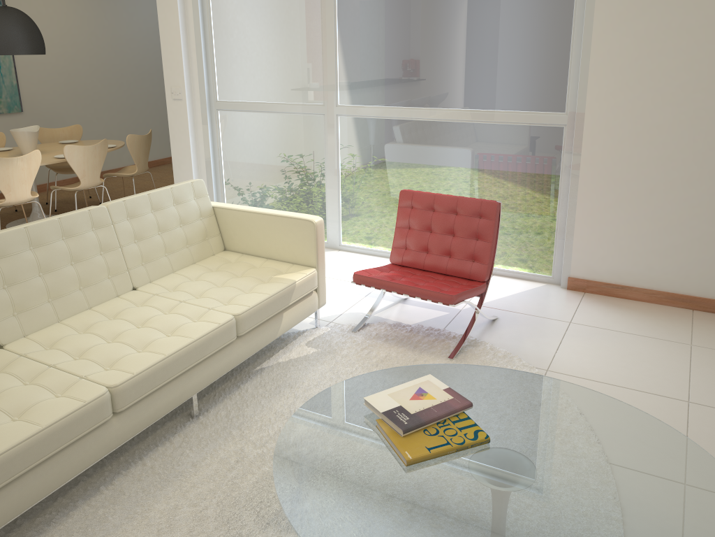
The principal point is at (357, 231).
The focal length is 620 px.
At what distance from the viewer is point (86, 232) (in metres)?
3.26

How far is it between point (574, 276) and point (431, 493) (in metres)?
2.98

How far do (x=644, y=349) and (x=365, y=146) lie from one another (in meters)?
2.62

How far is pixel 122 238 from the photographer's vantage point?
3.44 meters

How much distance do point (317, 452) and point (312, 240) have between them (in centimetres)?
180

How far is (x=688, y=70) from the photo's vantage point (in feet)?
12.7

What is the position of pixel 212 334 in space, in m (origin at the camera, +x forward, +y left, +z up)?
(2.98, 0.70, -0.49)

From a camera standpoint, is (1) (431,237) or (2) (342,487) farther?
(1) (431,237)

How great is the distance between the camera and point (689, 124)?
3933 mm

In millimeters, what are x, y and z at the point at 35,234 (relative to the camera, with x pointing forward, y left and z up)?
(3025, 1574, -13)

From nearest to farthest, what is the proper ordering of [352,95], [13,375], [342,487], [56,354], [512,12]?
[342,487], [13,375], [56,354], [512,12], [352,95]

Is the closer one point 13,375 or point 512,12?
point 13,375

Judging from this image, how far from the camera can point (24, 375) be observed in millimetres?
2587

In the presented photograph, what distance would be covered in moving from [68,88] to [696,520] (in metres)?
8.39

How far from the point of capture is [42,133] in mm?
7133

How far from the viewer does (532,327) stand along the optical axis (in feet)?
13.0

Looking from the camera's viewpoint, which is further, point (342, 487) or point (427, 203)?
point (427, 203)

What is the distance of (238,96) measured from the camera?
564 cm

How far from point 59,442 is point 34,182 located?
488cm

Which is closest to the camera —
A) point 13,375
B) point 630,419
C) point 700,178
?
point 630,419

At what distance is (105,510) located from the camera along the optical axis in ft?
7.92

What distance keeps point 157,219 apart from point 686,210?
3378 millimetres

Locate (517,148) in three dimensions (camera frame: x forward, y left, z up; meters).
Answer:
(4.56, -1.18, 0.61)
